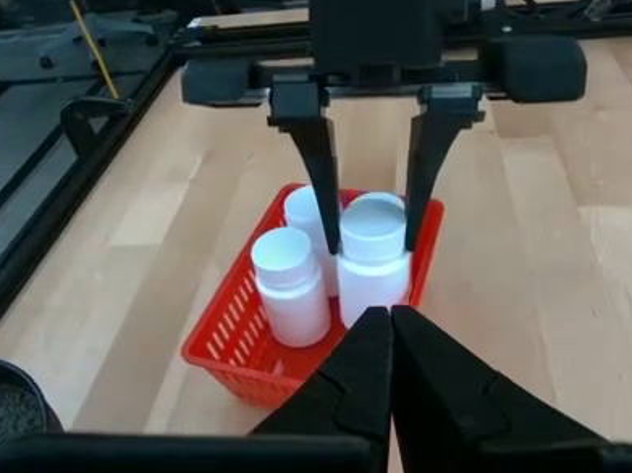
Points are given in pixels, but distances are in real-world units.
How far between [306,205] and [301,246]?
3.6 cm

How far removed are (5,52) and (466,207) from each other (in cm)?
387.9

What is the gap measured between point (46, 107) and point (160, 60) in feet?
7.973

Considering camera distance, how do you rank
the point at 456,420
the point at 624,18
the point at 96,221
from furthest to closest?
the point at 624,18 → the point at 96,221 → the point at 456,420

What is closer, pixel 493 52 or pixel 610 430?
pixel 493 52

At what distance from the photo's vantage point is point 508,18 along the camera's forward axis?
24.70 inches

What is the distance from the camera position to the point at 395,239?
276mm

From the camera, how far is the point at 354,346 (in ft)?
0.272

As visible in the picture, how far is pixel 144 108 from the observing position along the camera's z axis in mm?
615

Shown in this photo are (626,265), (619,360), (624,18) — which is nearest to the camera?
(619,360)

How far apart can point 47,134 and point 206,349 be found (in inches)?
101.57

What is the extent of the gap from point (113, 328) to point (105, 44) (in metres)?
3.270

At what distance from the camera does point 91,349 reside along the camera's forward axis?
1.186 ft

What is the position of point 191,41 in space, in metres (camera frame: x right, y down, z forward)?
(-0.173, -0.272, 0.728)

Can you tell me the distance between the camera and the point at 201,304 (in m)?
0.381

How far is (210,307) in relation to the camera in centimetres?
29.9

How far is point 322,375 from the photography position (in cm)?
7.3

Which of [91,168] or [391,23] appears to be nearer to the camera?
[391,23]

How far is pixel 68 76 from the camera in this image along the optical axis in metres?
3.016

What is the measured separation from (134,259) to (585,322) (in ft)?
1.100

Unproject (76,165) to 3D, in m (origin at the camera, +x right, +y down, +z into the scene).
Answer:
(-0.236, -0.070, 0.517)

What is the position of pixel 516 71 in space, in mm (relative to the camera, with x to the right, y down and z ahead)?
(91, -75, 236)
